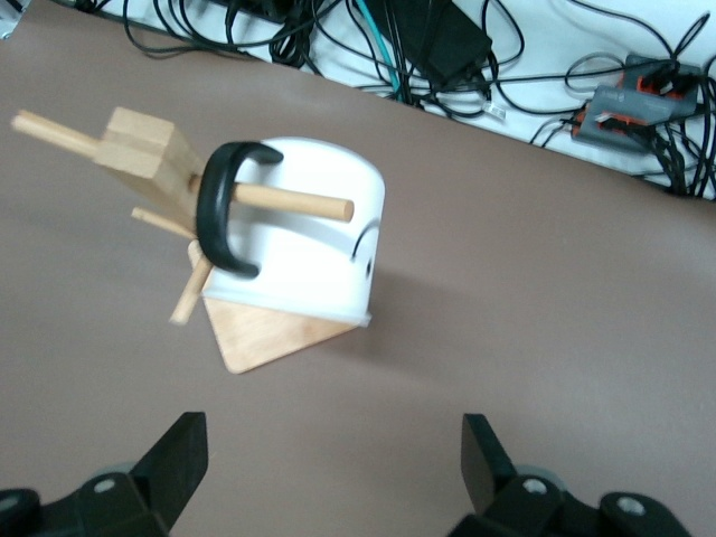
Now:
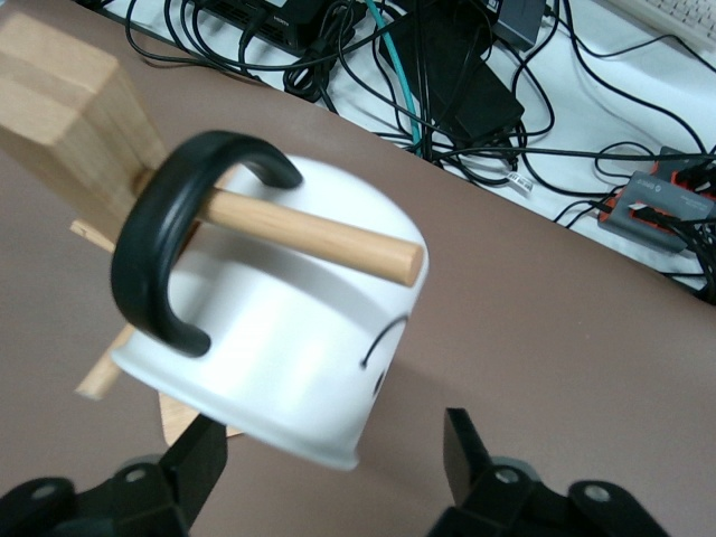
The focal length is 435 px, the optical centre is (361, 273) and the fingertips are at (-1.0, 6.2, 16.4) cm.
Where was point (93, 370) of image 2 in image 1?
[180, 301]
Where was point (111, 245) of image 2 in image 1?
[176, 224]
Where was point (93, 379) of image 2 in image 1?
[181, 307]
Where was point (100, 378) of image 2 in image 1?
[185, 306]
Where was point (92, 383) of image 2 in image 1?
[181, 310]
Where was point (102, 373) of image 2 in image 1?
[186, 302]
